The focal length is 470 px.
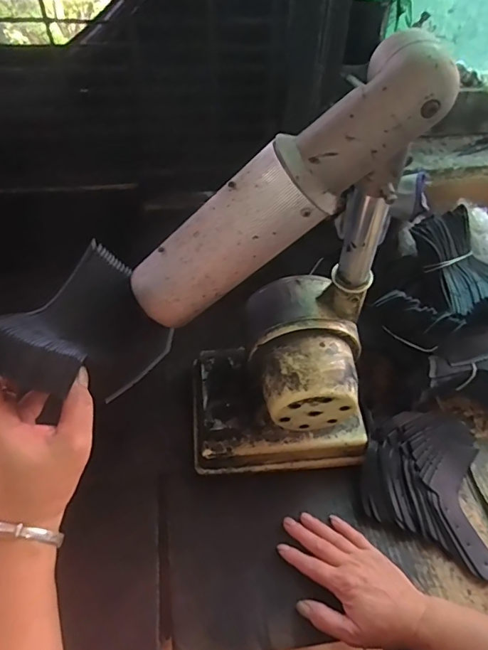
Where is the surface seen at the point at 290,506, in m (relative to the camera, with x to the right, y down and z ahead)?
(0.059, 0.228, 0.586)

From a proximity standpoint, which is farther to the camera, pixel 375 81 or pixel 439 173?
pixel 439 173

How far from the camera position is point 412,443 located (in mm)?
589

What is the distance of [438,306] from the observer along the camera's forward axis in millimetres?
674

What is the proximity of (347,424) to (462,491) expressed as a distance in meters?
0.166

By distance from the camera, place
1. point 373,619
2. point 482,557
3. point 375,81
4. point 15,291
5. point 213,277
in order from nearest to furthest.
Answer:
point 375,81 < point 213,277 < point 373,619 < point 482,557 < point 15,291

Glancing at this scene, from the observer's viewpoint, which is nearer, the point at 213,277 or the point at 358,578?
the point at 213,277

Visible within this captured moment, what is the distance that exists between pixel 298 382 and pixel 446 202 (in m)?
0.432

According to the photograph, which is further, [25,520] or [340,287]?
[340,287]

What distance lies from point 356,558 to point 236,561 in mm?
138

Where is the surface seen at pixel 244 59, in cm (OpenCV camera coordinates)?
(0.0, -31.9, 56.0)

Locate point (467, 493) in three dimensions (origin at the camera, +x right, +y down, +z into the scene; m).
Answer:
(0.276, 0.208, 0.576)

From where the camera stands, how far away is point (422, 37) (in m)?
0.272

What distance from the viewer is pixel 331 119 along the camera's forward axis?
294mm

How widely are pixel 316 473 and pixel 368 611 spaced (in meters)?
0.169

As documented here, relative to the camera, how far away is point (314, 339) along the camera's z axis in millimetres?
475

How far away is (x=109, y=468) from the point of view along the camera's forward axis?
56.4cm

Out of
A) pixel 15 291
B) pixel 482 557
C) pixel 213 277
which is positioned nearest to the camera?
pixel 213 277

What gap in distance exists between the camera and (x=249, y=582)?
52.3cm

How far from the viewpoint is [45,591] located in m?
0.305

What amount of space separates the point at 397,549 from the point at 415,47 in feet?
1.642

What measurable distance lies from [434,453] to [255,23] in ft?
1.820

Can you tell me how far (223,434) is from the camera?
55.4 cm
